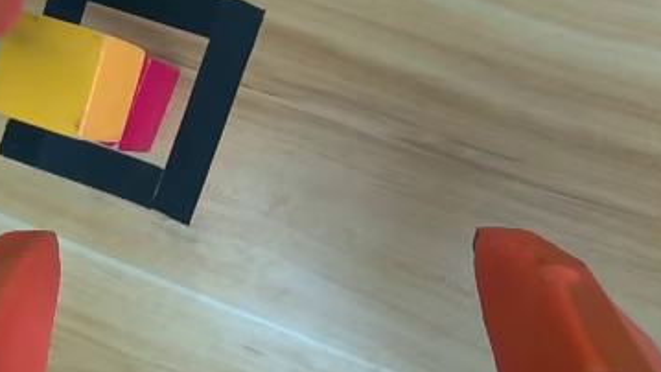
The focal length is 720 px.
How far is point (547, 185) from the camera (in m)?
0.300
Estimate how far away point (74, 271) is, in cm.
34.4
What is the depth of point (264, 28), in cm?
32.1
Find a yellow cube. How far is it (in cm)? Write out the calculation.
Location: (65, 78)
Endpoints: (49, 130), (80, 26)
Span in the image = sqrt((80 - 49)^2 + (130 - 26)^2) = 109 px
Actual span: about 3.8 cm
Distance from the camera = focal length * actual span / span in the image = 720 * 3.8 / 109 = 25.1 cm
